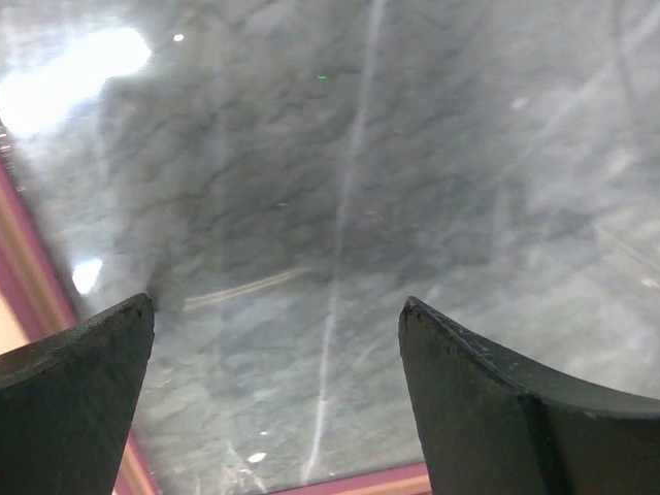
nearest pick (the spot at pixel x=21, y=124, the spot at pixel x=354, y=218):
spot at pixel x=21, y=124
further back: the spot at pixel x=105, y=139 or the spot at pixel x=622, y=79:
spot at pixel x=622, y=79
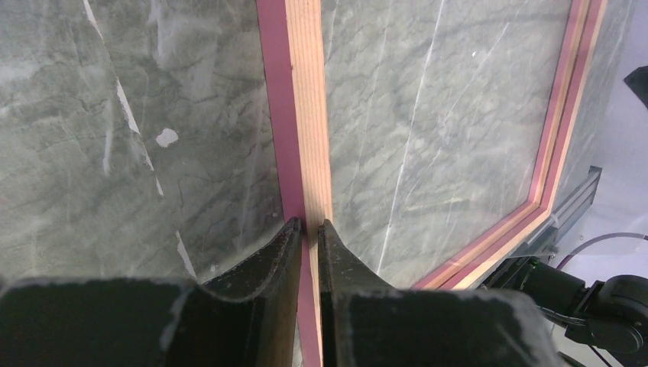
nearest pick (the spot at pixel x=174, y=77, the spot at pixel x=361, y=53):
spot at pixel x=174, y=77
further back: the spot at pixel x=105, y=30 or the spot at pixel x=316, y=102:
spot at pixel x=316, y=102
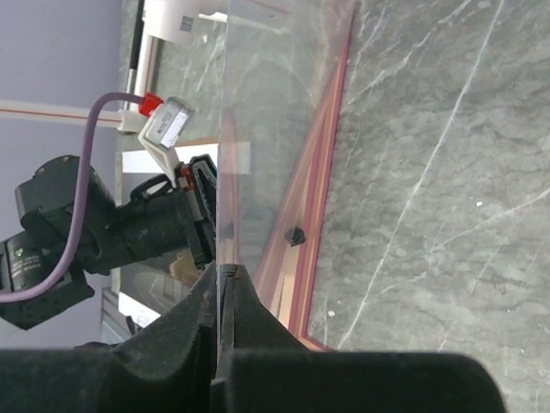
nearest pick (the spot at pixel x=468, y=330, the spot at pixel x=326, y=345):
spot at pixel x=468, y=330
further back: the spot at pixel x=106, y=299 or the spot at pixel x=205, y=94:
spot at pixel x=106, y=299
